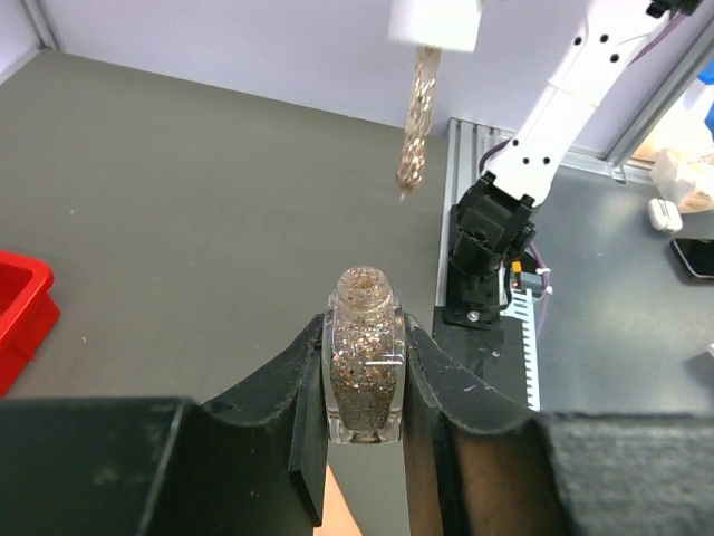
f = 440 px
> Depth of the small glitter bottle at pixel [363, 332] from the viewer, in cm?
10.3 cm
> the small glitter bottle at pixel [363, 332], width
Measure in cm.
2.0 cm
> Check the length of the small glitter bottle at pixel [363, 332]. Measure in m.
0.045 m
